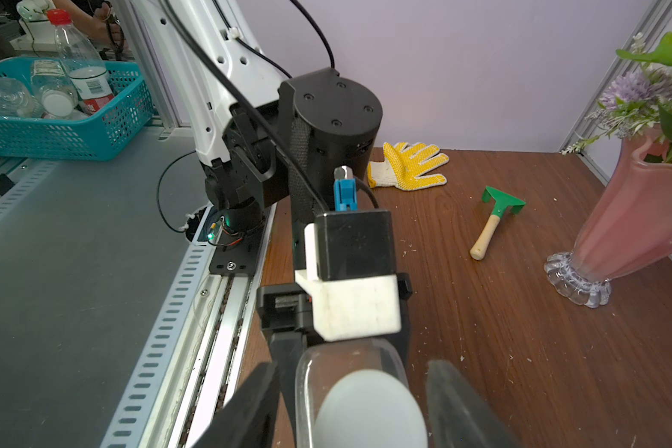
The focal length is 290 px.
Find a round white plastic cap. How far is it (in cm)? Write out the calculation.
Location: (367, 429)
Endpoints: (316, 418), (422, 418)
Span in pixels = 422 − 316 = 106 px
Real span ≈ 3.5 cm
Distance = focal length × real span ÷ span in pixels = 290 × 3.5 ÷ 106 = 9.6 cm
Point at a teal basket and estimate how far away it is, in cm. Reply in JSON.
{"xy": [93, 139], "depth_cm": 60.1}
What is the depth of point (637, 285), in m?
0.478
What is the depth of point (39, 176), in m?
0.598
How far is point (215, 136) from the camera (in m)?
0.366
